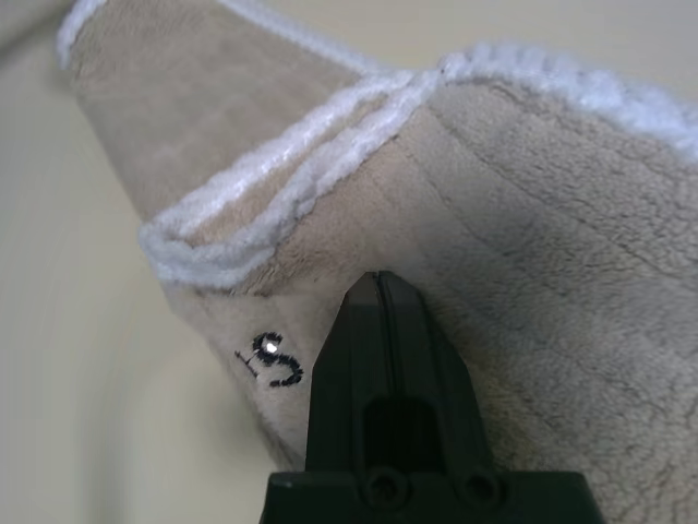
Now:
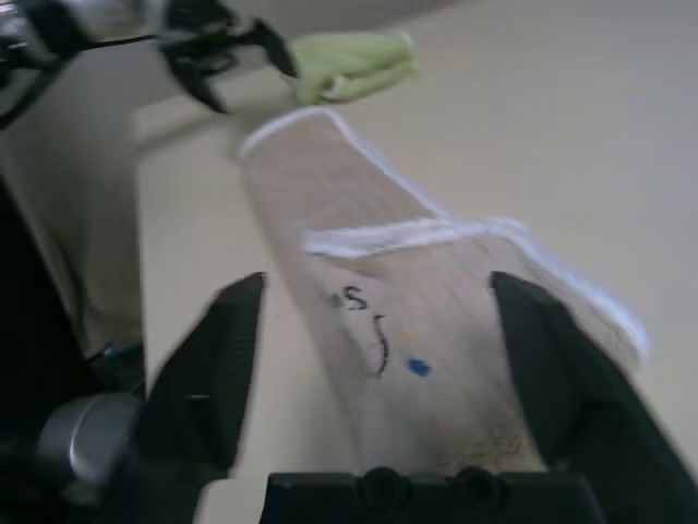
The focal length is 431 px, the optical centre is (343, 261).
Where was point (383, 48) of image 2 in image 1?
out of view
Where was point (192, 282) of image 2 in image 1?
[34, 288]
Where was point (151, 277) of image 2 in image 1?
out of view
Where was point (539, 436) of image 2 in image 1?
on the gripper
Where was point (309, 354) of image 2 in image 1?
[227, 380]
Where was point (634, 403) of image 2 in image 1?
on the gripper
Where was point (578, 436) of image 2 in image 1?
on the gripper
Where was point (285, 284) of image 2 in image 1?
hidden
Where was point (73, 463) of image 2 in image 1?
out of view
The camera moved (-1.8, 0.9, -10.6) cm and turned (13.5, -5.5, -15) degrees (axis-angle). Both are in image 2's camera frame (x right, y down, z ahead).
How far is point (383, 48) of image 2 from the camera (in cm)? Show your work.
Match in image 1: out of view, so can't triangulate
Depth ≈ 48.5 cm
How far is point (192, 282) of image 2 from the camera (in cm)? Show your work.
Match in image 1: (34, 288)
Lens distortion: small
Without the rotation = (34, 288) rotated by (-13.5, 5.5, 15) degrees = (78, 313)
Parallax in x = 78 - 192 = -114 px
Pixels from centre = 78 - 343 = -265 px
Depth = (focal length * move right - pixels from centre * move ahead) / parallax = (431 * (-1.8) - (-265) * (-10.6)) / (-114) = (-775.8 - 2809) / (-114) = -3584.8 / (-114) = 31.4 cm
